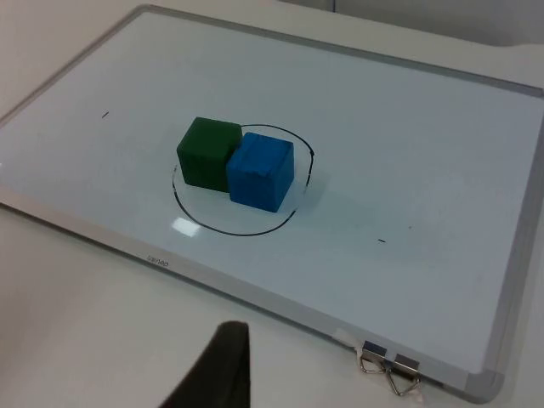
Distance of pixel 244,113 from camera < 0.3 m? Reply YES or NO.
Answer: NO.
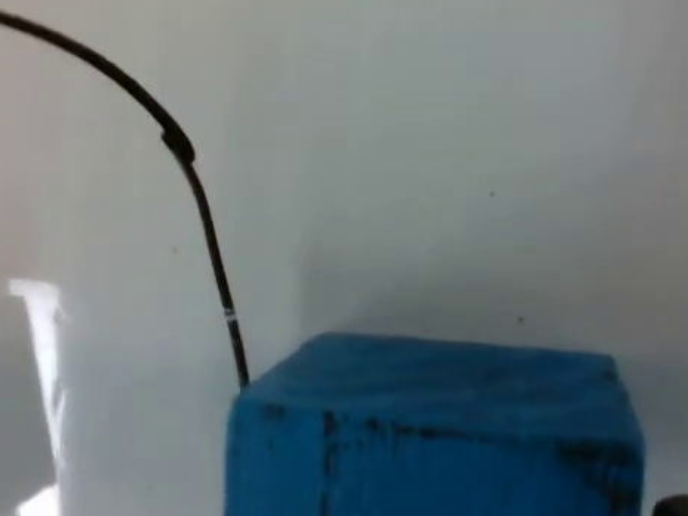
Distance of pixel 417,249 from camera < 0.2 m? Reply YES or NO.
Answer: YES.
